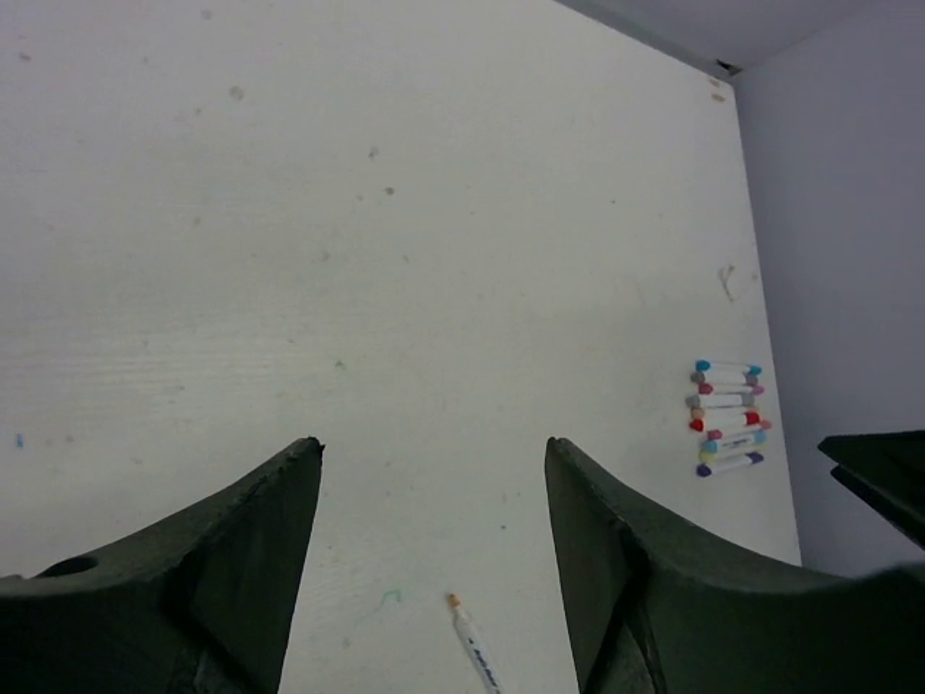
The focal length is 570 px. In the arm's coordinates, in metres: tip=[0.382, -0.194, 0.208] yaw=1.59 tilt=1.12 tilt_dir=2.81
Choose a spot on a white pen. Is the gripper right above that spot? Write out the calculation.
White pen: at (464, 625)
Where the gripper would land: (239, 445)
Offset right in the image ≈ 0.157 m
Offset up in the image ≈ -0.120 m
Image right, in the arm's axes = (cos(yaw), sin(yaw)) = (cos(1.59), sin(1.59)) = (-0.019, 1.000)
Image up, in the arm's axes = (-sin(yaw), cos(yaw)) = (-1.000, -0.019)
Move = offset right × image right + offset up × image up = 0.157 × (-0.019, 1.000) + (-0.120) × (-1.000, -0.019) = (0.117, 0.159) m
Goal = tip + move = (0.382, -0.194) + (0.117, 0.159) = (0.499, -0.035) m
Length of the move = √(0.117² + 0.159²) = 0.197 m
Lined up (within 0.02 m)? 0.197 ≥ 0.02, so no
